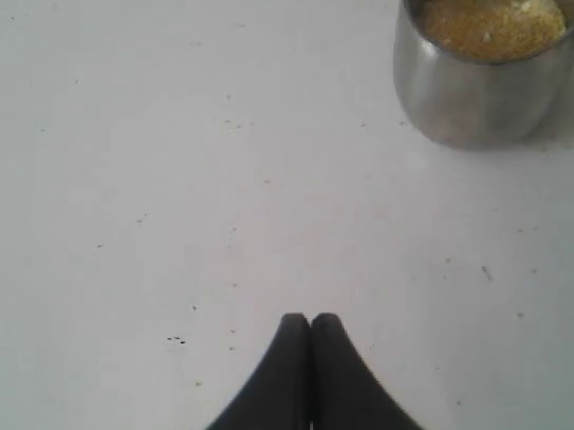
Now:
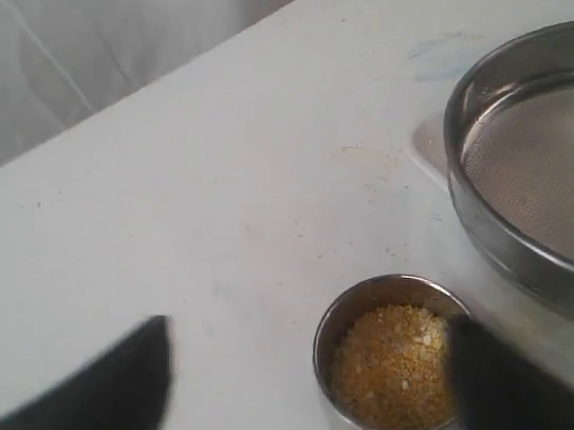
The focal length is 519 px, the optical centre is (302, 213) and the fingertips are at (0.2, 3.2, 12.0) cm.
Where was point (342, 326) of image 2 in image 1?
out of view
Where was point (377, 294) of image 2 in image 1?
out of view
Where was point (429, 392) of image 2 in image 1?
[510, 47]
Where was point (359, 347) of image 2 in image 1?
[451, 3]
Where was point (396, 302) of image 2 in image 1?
out of view
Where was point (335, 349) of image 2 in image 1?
[425, 3]
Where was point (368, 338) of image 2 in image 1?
out of view
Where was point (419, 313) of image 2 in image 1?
out of view
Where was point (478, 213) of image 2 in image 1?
out of view
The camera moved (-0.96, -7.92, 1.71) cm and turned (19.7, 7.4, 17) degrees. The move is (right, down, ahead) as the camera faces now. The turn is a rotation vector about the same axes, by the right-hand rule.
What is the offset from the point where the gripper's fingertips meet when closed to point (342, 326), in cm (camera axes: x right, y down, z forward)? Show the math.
Same point in image 1: out of view, so can't triangulate
Depth by eye ≈ 23.5 cm
Right of the camera = (x - centre x) * depth / focal length = (342 - 302) * 23.5 / 519 = 1.8 cm
Down from the camera = (y - centre y) * depth / focal length = (326 - 213) * 23.5 / 519 = 5.1 cm
Offset = (right, down, depth) - fingertips = (1.8, 5.1, 23.5) - (0.2, 3.2, 12.0) = (1.6, 1.9, 11.5) cm
Between the fingers? no
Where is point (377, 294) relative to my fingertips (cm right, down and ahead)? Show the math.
Same point in image 1: out of view, so can't triangulate
Depth by eye ≈ 23.5 cm
Right of the camera = (x - centre x) * depth / focal length = (377 - 302) * 23.5 / 519 = 3.4 cm
Down from the camera = (y - centre y) * depth / focal length = (294 - 213) * 23.5 / 519 = 3.7 cm
Offset = (right, down, depth) - fingertips = (3.4, 3.7, 23.5) - (0.2, 3.2, 12.0) = (3.2, 0.5, 11.5) cm
Between the fingers? no
